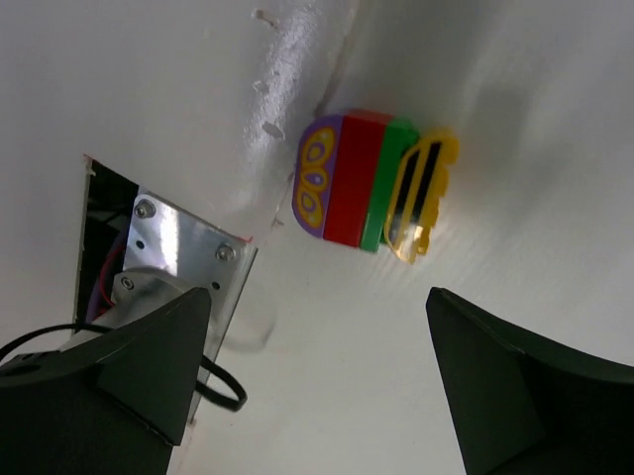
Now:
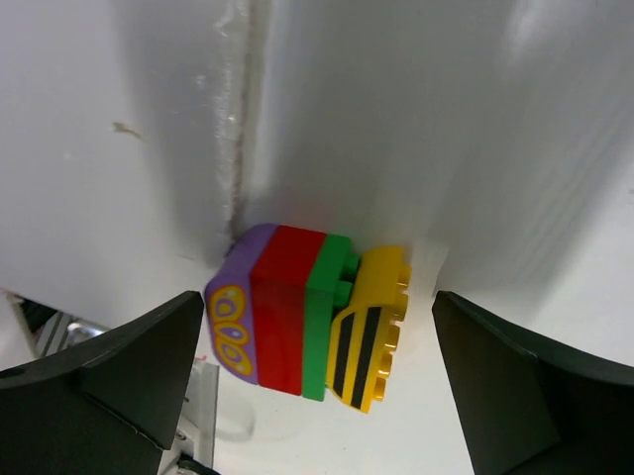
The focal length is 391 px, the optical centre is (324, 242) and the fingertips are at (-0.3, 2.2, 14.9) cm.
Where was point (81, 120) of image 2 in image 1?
[231, 6]
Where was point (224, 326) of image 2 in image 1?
[310, 171]
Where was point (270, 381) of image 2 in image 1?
[333, 233]
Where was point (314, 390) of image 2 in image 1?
[370, 241]
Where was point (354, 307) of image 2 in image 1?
[420, 145]
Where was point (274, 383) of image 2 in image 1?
[336, 235]
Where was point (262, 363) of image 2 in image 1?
[331, 212]
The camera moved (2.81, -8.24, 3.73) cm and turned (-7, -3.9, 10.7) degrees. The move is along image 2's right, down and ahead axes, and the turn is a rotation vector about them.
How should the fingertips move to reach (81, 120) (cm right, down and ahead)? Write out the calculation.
Same point in image 1: (231, 6)
Lens distortion: small
Without the rotation = (231, 6) rotated by (7, 3.9, -10.7) degrees = (203, -38)
Parallax in y = -38 - 120 = -158 px
Pixels from centre = -38 - 242 = -280 px
Depth = (focal length * move down - pixels from centre * move ahead) / parallax = (391 * (-8.24) - (-280) * 3.73) / (-158) = (-3221.84 - (-1044.4)) / (-158) = -2177.44 / (-158) = 13.8 cm
Right of the camera ~ -8.7 cm
Down from the camera ~ -4.4 cm
Offset = (right, down, depth) - fingertips = (-8.7, -4.4, 13.8) - (-0.3, 2.2, 14.9) = (-8.4, -6.6, -1.1) cm
Would closing now pinch that exact spot? no
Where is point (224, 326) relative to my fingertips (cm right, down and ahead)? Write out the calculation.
Same point in image 1: (310, 171)
Lens distortion: small
Without the rotation = (310, 171) rotated by (7, 3.9, -10.7) degrees = (319, 122)
Parallax in y = 122 - 326 = -204 px
Pixels from centre = 122 - 242 = -120 px
Depth = (focal length * move down - pixels from centre * move ahead) / parallax = (391 * (-8.24) - (-120) * 3.73) / (-204) = (-3221.84 - (-447.6)) / (-204) = -2774.24 / (-204) = 13.6 cm
Right of the camera = (x - centre x) * depth / focal length = (224 - 324) * 13.6 / 391 = -3.5 cm
Down from the camera = (y - centre y) * depth / focal length = (326 - 242) * 13.6 / 391 = 2.9 cm
Offset = (right, down, depth) - fingertips = (-3.5, 2.9, 13.6) - (-0.3, 2.2, 14.9) = (-3.2, 0.7, -1.3) cm
Would closing now pinch that exact spot? maybe
